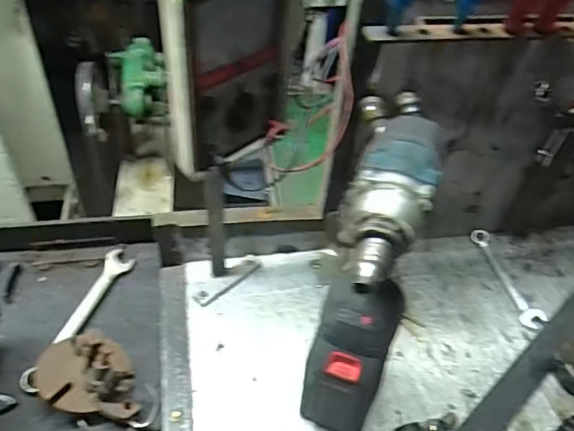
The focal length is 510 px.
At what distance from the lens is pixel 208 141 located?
1.547ft

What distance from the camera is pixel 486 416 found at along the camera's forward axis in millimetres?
582

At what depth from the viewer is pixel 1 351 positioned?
0.623 meters

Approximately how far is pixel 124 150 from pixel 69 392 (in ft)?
1.866

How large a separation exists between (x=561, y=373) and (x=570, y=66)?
37.0 centimetres

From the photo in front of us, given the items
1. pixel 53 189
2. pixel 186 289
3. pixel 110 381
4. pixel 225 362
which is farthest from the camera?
pixel 53 189

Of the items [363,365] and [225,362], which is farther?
[225,362]

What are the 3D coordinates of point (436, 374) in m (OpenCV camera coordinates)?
(0.186, 0.197, 0.623)

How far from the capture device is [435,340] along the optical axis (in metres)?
0.654

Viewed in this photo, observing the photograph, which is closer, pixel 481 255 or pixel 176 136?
pixel 176 136

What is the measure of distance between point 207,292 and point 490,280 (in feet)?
1.337

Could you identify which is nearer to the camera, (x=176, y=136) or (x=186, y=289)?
(x=176, y=136)

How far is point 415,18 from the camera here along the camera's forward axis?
0.505 metres

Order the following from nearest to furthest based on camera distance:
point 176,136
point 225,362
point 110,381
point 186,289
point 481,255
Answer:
point 176,136, point 110,381, point 225,362, point 186,289, point 481,255

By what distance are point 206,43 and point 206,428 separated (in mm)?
404

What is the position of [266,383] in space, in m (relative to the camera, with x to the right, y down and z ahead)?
(-0.024, 0.201, 0.601)

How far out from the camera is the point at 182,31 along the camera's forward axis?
0.387 metres

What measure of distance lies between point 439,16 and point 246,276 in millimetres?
403

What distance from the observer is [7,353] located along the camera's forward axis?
62.8 cm

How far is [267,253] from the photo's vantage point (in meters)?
0.740

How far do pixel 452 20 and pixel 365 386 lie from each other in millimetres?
364

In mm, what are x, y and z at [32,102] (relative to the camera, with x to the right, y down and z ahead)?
(-520, -231, 1043)

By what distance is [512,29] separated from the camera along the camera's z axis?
1.653 feet
